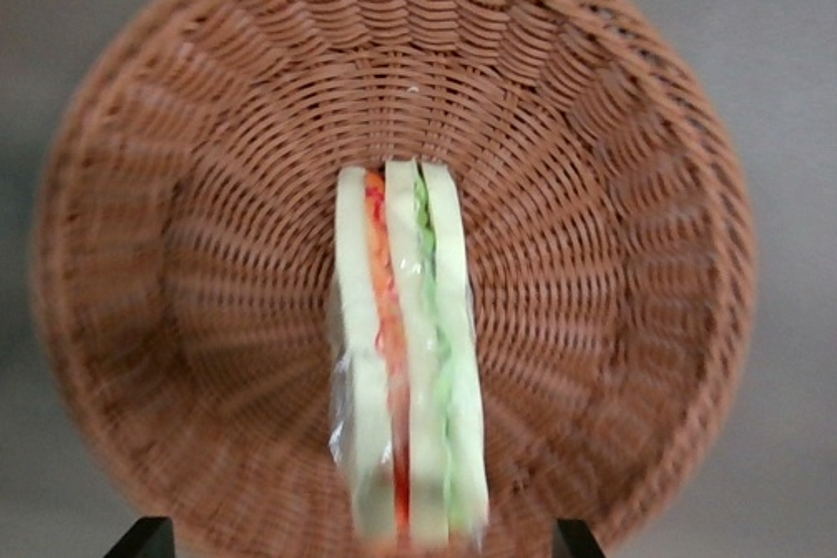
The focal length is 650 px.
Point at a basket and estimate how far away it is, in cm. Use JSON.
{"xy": [180, 165], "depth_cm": 28.6}
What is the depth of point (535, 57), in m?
0.255
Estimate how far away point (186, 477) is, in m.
0.305
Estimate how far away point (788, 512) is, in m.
0.347
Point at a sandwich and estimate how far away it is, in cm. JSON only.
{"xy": [409, 357], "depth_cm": 22.6}
